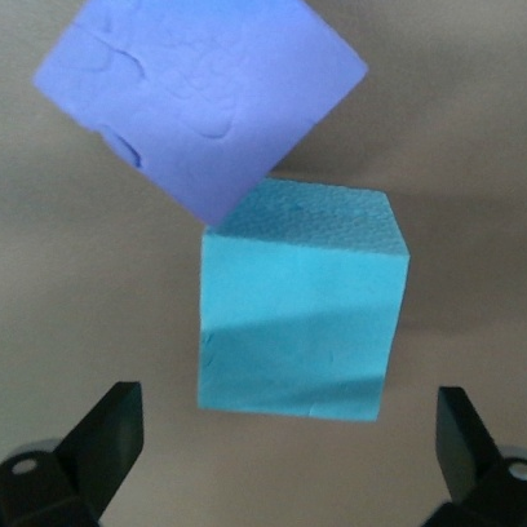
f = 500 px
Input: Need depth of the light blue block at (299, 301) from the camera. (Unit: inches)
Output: 5.6
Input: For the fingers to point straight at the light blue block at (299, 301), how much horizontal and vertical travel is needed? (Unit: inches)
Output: 0.2 to the right; 1.6 up
